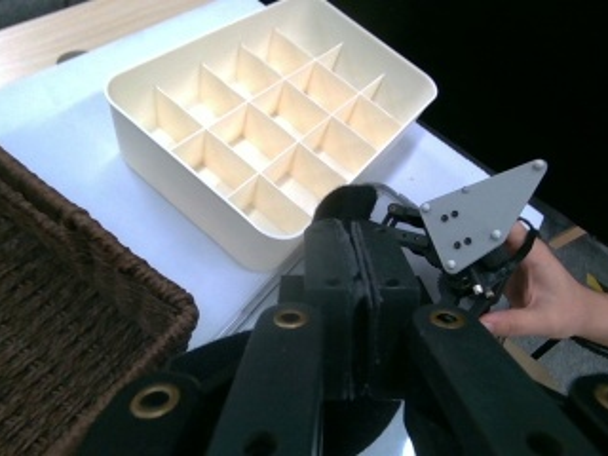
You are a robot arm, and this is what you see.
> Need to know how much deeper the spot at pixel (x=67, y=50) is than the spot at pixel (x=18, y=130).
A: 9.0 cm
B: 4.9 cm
A: 9.0 cm
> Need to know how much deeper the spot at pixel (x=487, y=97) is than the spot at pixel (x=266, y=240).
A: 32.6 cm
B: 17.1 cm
A: 32.6 cm
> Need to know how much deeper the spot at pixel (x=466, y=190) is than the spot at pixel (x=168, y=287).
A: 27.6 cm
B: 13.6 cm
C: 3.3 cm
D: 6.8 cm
D: 6.8 cm
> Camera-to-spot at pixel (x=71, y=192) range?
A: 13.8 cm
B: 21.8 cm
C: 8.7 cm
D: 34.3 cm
D: 34.3 cm
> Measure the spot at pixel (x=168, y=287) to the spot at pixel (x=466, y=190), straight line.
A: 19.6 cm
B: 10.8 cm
A: 19.6 cm
